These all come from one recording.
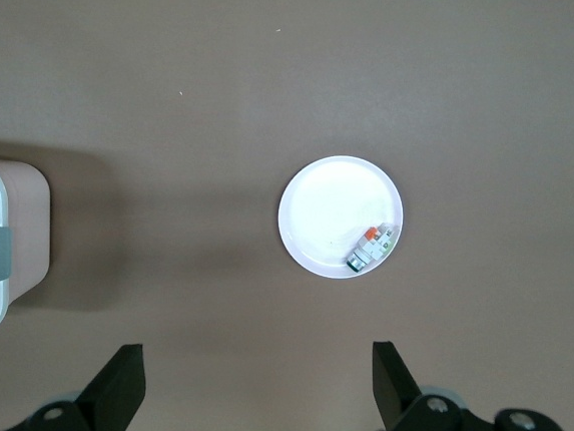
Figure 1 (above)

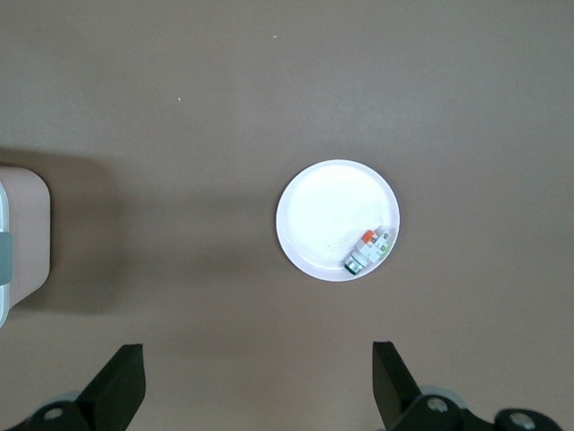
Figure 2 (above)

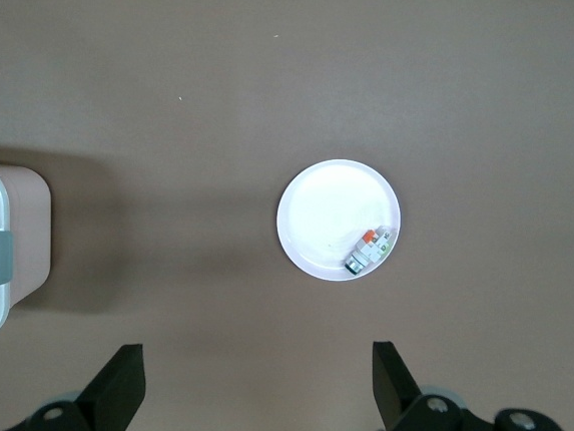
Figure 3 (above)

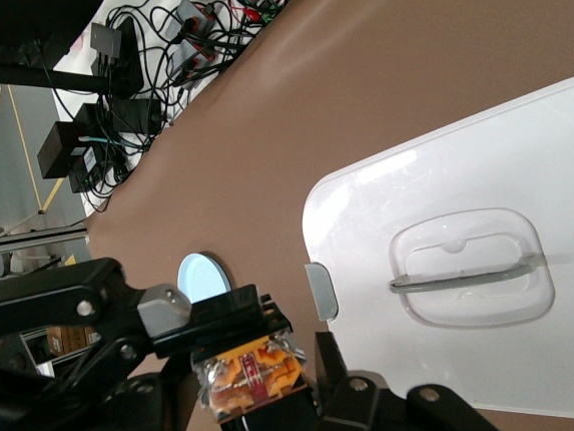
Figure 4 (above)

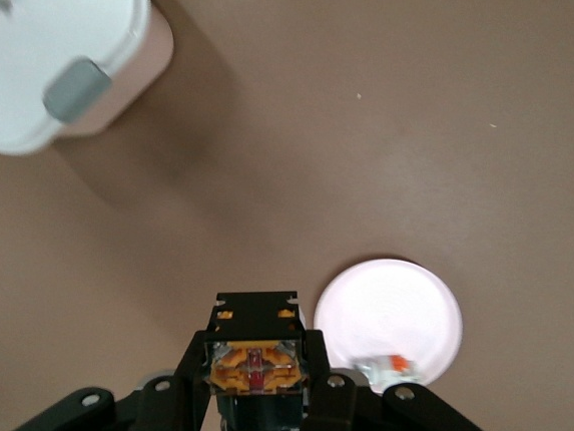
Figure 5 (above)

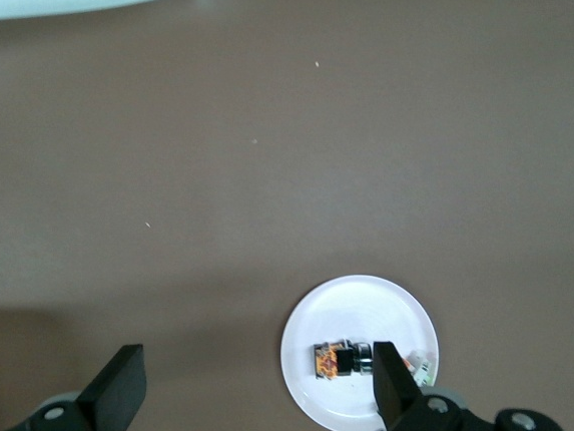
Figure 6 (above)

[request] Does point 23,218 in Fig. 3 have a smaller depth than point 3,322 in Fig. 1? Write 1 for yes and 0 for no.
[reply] 1
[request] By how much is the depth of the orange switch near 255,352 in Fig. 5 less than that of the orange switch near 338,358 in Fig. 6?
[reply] 12 in
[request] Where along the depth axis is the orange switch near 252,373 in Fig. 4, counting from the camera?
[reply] 5 in
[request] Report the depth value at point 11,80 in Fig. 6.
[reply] 19 in
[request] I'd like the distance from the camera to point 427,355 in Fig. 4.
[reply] 14 in
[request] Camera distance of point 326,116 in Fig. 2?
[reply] 23 in
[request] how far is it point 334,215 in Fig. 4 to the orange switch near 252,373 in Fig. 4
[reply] 12 in
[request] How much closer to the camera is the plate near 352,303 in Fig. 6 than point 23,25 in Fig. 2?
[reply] 3 in
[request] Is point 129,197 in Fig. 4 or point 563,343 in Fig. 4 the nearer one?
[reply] Point 563,343 in Fig. 4
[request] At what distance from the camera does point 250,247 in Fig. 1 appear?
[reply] 24 in
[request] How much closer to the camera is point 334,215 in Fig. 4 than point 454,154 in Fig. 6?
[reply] 3 in
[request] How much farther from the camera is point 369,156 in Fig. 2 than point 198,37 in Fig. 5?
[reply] 4 in
